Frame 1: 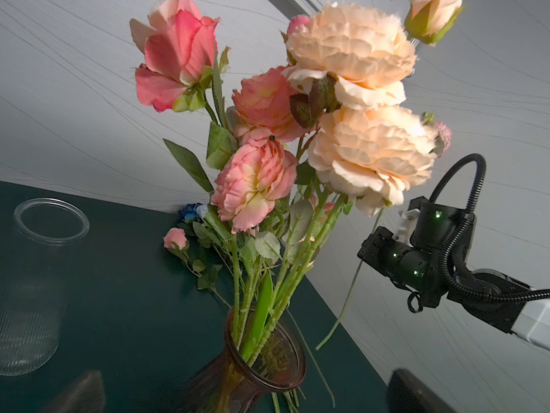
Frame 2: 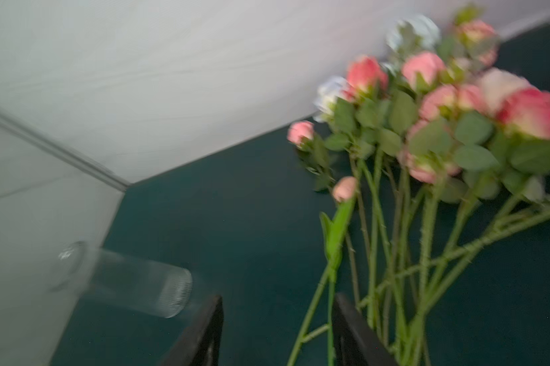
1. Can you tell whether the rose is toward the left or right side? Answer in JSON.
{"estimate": "right"}
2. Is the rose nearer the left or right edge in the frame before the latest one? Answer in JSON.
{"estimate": "right"}
